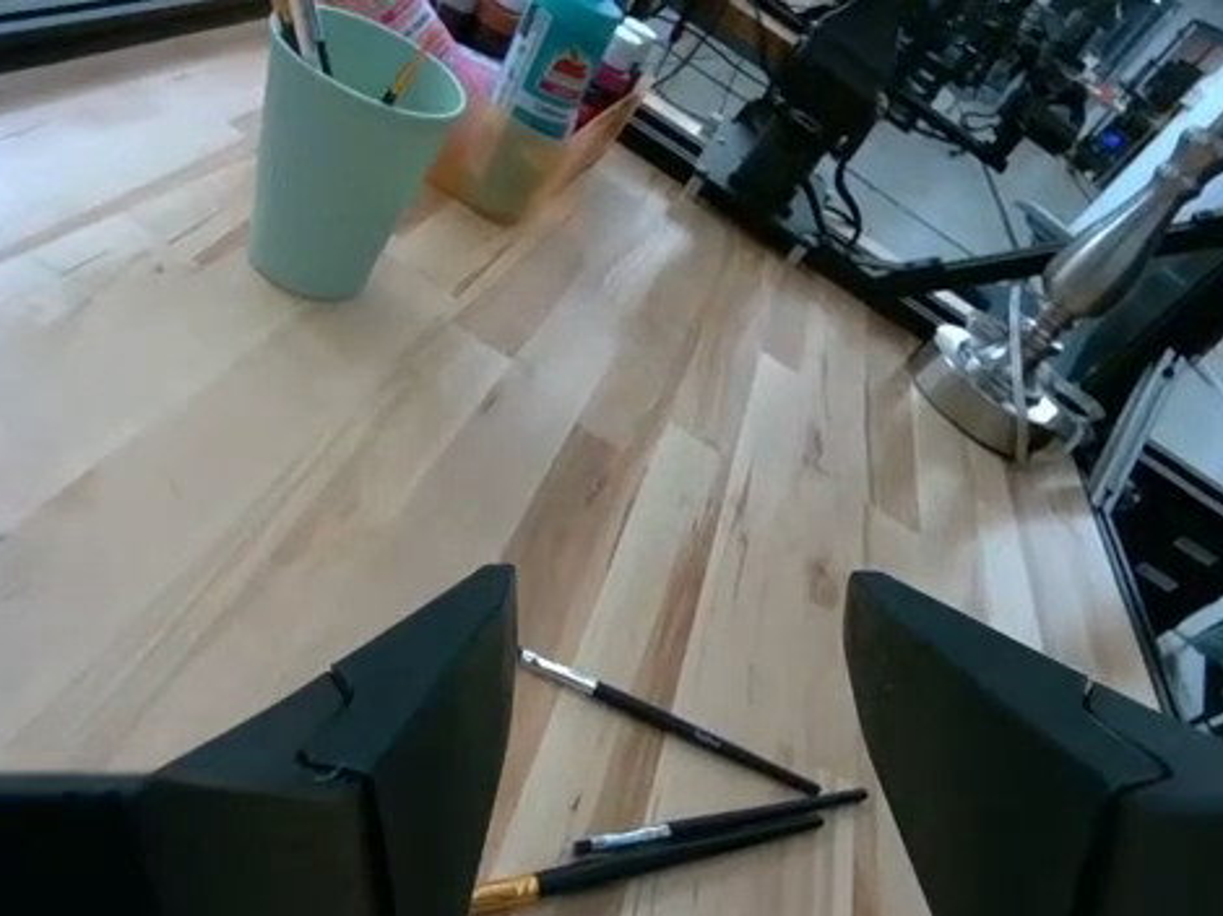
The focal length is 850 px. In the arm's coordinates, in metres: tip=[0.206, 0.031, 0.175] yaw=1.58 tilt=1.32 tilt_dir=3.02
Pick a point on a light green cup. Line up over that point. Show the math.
Light green cup: pixel (347, 147)
Spot straight below the gripper: below the image
Gap right in the image ≈ -0.098 m
Gap up in the image ≈ 0.269 m
Image right, in the arm's axes = (cos(yaw), sin(yaw)) = (cos(1.58), sin(1.58)) = (-0.009, 1.000)
Image up, in the arm's axes = (-sin(yaw), cos(yaw)) = (-1.000, -0.009)
Move = gap right × image right + gap up × image up = -0.098 × (-0.009, 1.000) + 0.269 × (-1.000, -0.009) = (-0.268, -0.100) m
Target = tip + move = (0.206, 0.031) + (-0.268, -0.100) = (-0.062, -0.069) m
Length of the move = √((-0.268)² + (-0.100)²) = 0.286 m
Lined up to begin with (within 0.02 m)? 0.286 ≥ 0.02, so no
